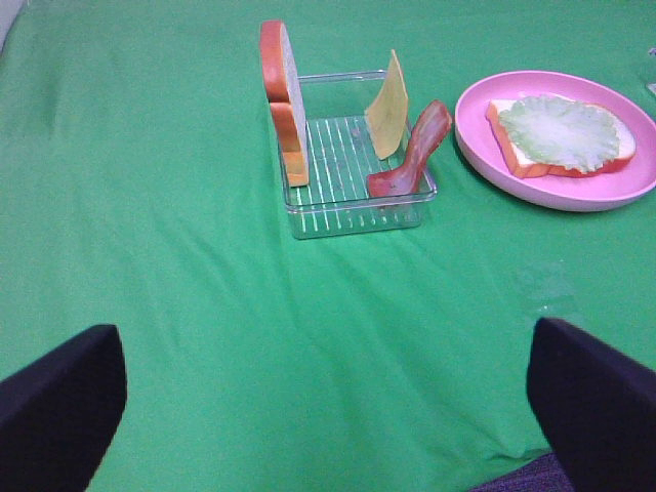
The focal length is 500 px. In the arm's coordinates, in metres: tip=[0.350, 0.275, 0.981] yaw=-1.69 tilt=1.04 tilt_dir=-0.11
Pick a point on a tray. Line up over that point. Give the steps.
Tray: pixel (335, 205)
Where the gripper would land: below the image
Offset right in the image ~ 0.012 m
Offset up in the image ~ 0.235 m
Image right, in the arm's axes = (cos(yaw), sin(yaw)) = (cos(-1.69), sin(-1.69)) = (-0.119, -0.993)
Image up, in the arm's axes = (-sin(yaw), cos(yaw)) = (0.993, -0.119)
Move = offset right * image right + offset up * image up = 0.012 * (-0.119, -0.993) + 0.235 * (0.993, -0.119) = (0.232, -0.040) m
New position = tip + move = (0.350, 0.275) + (0.232, -0.040) = (0.582, 0.235) m
Distance to move = sqrt(0.232**2 + (-0.040)**2) = 0.235 m
Already lined up (within 0.02 m)? 0.235 >= 0.02, so no
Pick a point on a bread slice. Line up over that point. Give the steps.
Bread slice: pixel (279, 66)
Where the gripper would land: below the image
Offset right in the image ~ -0.036 m
Offset up in the image ~ 0.304 m
Image right, in the arm's axes = (cos(yaw), sin(yaw)) = (cos(-1.69), sin(-1.69)) = (-0.119, -0.993)
Image up, in the arm's axes = (-sin(yaw), cos(yaw)) = (0.993, -0.119)
Move = offset right * image right + offset up * image up = -0.036 * (-0.119, -0.993) + 0.304 * (0.993, -0.119) = (0.306, 0.000) m
New position = tip + move = (0.350, 0.275) + (0.306, 0.000) = (0.656, 0.275) m
Distance to move = sqrt(0.306**2 + 0.000**2) = 0.306 m
Already lined up (within 0.02 m)? 0.306 >= 0.02, so no
